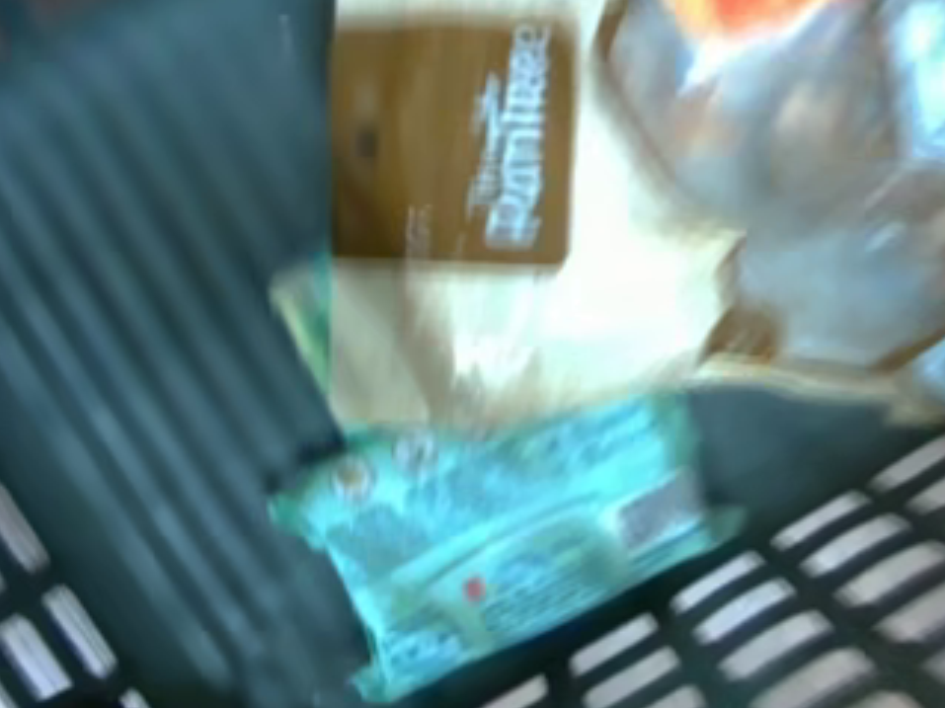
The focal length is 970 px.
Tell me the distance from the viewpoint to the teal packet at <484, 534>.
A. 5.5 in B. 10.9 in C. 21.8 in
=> B
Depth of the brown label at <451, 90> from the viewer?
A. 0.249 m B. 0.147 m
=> A
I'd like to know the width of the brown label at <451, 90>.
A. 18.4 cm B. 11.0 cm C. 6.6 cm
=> C
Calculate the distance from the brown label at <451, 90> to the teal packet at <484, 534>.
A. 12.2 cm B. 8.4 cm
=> A
